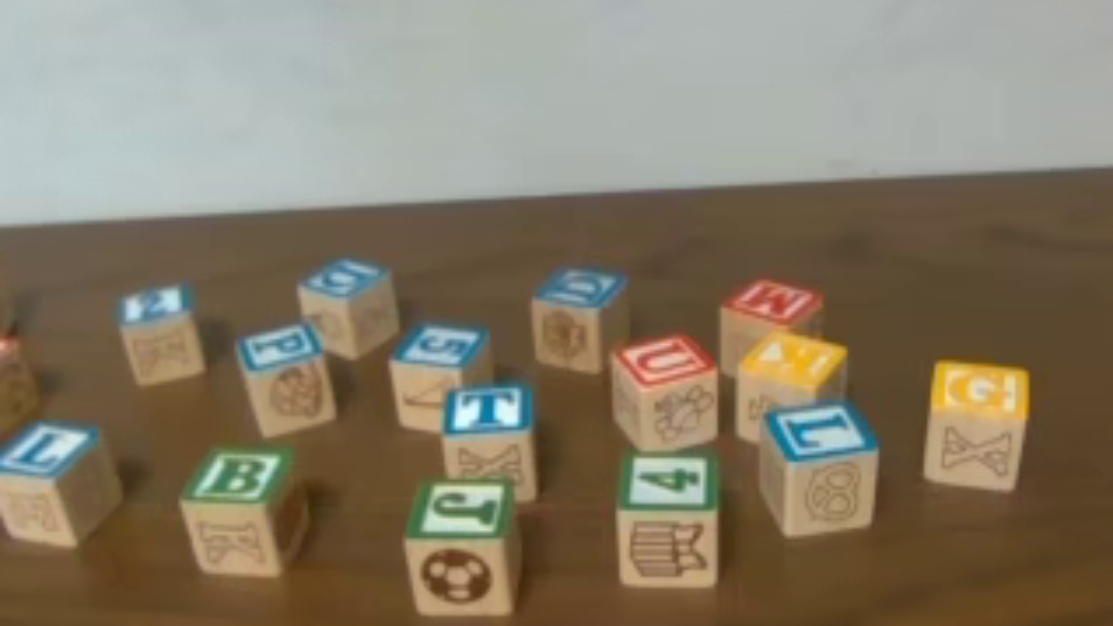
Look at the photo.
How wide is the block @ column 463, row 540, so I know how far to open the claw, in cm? 3.3 centimeters
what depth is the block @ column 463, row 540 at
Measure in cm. 33.4 centimeters
